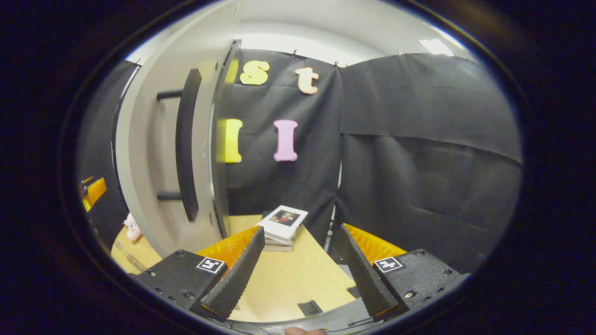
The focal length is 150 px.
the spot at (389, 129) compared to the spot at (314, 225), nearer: spot at (389, 129)
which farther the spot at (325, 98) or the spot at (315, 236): spot at (315, 236)
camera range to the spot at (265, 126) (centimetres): 95.0
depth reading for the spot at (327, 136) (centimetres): 107.2
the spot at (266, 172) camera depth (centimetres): 96.2
